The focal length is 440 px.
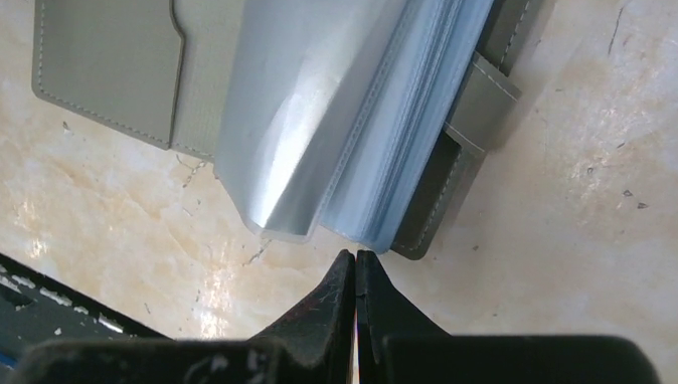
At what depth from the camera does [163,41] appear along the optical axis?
160 millimetres

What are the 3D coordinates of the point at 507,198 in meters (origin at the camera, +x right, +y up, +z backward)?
(0.053, -0.002, -0.134)

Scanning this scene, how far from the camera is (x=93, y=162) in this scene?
19.2cm

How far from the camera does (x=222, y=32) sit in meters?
0.150

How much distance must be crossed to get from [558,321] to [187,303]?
6.09 inches

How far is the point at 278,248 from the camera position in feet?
0.565

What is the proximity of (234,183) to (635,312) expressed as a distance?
0.134 metres

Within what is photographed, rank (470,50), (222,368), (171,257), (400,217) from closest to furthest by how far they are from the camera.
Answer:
(222,368)
(470,50)
(400,217)
(171,257)

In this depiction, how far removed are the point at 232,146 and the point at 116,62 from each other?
6.9cm

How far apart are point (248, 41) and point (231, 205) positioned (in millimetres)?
68

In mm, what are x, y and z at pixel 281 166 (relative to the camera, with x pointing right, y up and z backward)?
(-16, 7, -123)

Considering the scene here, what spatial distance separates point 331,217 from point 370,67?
1.80 inches

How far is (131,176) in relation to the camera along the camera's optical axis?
0.613 feet

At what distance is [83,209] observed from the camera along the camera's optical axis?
20.4 centimetres

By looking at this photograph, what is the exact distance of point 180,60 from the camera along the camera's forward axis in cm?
15.9

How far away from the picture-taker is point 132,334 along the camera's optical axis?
0.725ft

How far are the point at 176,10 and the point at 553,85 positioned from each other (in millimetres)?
126

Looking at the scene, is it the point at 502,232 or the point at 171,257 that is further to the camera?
the point at 171,257

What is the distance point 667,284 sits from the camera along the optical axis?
125mm

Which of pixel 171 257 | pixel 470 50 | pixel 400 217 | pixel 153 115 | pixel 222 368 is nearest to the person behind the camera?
pixel 222 368

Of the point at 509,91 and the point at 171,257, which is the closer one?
the point at 509,91

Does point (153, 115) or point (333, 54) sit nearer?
point (333, 54)

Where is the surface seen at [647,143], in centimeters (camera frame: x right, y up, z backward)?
(8.6, 1.4, -11.5)
